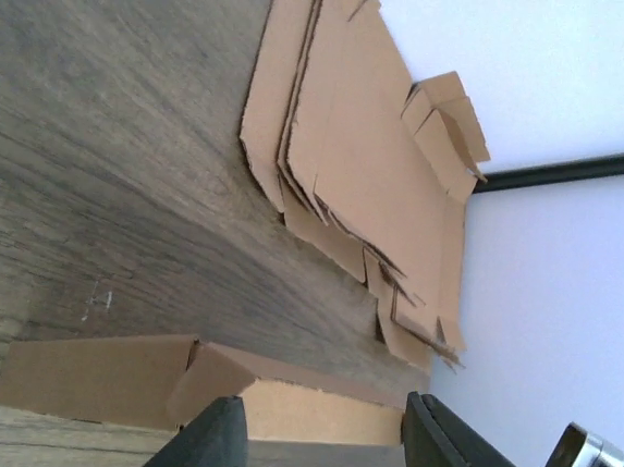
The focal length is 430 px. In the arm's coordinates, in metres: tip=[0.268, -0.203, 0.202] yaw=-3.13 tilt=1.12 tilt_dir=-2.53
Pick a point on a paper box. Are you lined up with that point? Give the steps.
Paper box: pixel (153, 381)
Going straight down, the gripper lands: left of the image
Offset right in the image ≈ 0.014 m
Offset up in the image ≈ 0.000 m
Image right, in the arm's axes = (cos(yaw), sin(yaw)) = (cos(-3.13), sin(-3.13)) = (-1.000, -0.012)
Image up, in the arm's axes = (-sin(yaw), cos(yaw)) = (0.012, -1.000)
Move = offset right · image right + offset up · image up = 0.014 · (-1.000, -0.012) + 0.000 · (0.012, -1.000) = (-0.014, 0.000) m
Target = tip + move = (0.268, -0.203) + (-0.014, 0.000) = (0.254, -0.203) m
Distance to move = √((-0.014)² + 0.000²) = 0.014 m
Lined up (within 0.02 m)? 0.014 < 0.02, so yes
